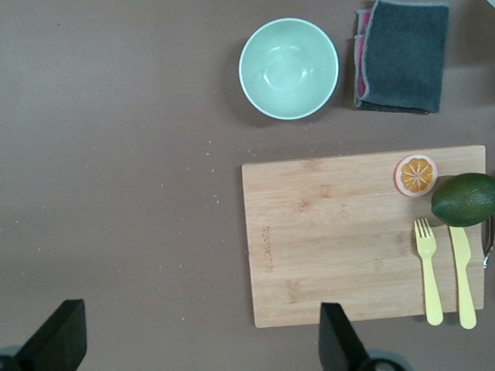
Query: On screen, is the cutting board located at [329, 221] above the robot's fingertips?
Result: Yes.
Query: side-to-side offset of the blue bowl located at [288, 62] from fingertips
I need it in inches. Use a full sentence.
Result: Taken left-right from the claw, the blue bowl is located 3.4 inches to the right.
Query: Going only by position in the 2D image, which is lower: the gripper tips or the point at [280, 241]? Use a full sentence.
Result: In the 2D image, the gripper tips appear lower than the point at [280, 241].
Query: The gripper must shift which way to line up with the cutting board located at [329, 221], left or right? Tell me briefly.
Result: Measured against the claw, the cutting board lies right.
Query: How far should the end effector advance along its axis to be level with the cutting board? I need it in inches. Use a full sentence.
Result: Moving straight along its axis, the tool tip reaches the level of the cutting board after 14.7 inches.
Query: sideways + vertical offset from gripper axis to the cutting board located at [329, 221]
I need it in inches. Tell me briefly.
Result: It's 5.8 inches to the right and 2.3 inches down.
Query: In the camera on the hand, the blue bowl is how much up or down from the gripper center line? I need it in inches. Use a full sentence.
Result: Relative to where the jaws point in the wrist view, the blue bowl is 6.0 inches up.
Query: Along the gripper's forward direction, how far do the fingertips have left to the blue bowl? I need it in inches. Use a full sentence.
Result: The axial distance from the jaws to the blue bowl is 14.4 inches.
